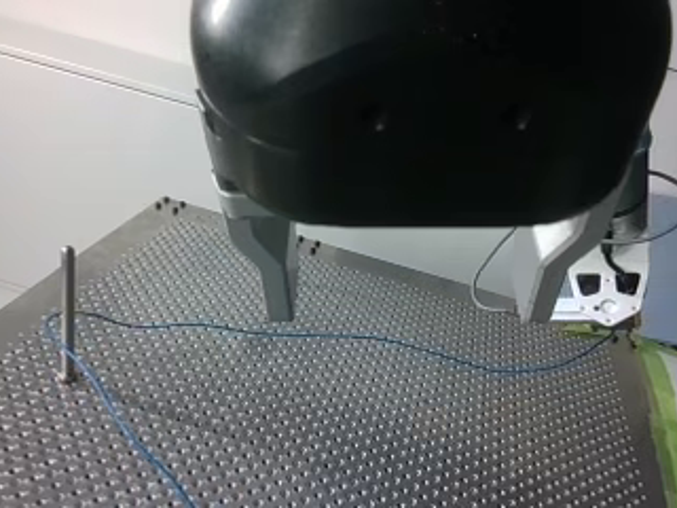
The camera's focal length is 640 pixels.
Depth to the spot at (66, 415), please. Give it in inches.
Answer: Around 25.2 inches
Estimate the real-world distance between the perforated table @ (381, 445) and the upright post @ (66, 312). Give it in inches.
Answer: Around 13.8 inches
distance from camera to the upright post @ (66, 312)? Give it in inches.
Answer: Around 25.4 inches
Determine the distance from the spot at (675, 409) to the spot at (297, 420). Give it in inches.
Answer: Around 21.0 inches
